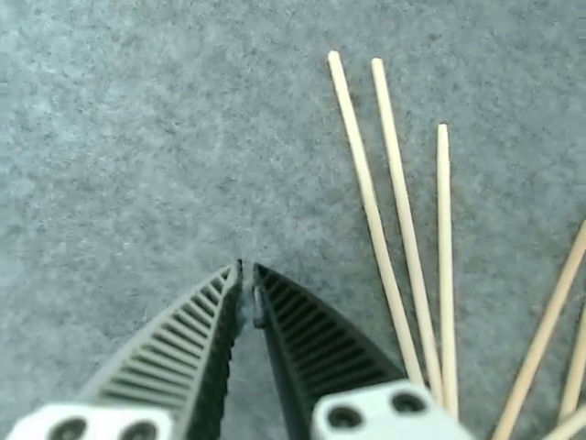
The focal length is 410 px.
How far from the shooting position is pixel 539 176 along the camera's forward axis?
226 millimetres

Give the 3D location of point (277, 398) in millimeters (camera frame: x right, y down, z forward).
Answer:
(-6, 69, 163)

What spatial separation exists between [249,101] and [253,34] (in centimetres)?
3.6

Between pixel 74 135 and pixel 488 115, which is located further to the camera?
pixel 488 115

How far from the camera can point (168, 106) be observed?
0.183m

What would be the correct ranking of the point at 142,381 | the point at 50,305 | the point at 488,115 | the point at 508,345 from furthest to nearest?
the point at 488,115
the point at 508,345
the point at 50,305
the point at 142,381

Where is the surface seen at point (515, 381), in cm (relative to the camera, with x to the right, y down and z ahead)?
(10.3, 7.4, 19.2)

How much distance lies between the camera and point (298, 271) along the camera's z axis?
0.179 m

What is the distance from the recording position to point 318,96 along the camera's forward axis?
203 mm

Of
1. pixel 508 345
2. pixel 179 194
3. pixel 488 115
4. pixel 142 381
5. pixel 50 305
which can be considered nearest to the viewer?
pixel 142 381

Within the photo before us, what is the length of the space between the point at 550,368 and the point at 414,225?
3.74 inches

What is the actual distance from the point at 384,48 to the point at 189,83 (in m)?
0.105

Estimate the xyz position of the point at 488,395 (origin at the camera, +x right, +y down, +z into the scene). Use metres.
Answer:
(0.088, 0.078, 0.187)

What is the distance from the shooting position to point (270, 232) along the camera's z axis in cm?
18.0

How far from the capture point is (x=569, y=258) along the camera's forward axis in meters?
0.215

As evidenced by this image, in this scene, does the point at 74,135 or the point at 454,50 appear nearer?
the point at 74,135

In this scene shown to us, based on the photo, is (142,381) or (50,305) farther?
(50,305)

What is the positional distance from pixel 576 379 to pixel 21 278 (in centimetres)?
24.6

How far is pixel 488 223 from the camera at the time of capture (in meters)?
0.210

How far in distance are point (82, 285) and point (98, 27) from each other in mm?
113

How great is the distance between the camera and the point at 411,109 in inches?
8.46

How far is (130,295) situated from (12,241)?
0.047m

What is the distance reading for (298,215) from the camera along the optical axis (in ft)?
0.609
